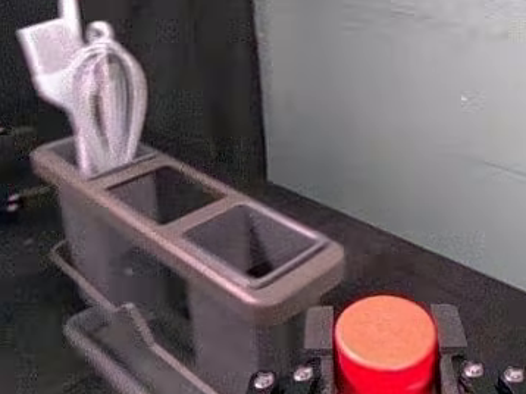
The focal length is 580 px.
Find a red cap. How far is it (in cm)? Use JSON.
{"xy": [384, 334], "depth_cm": 14.4}
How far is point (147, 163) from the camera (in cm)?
37.2
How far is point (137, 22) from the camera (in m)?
0.974
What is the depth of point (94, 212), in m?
0.365
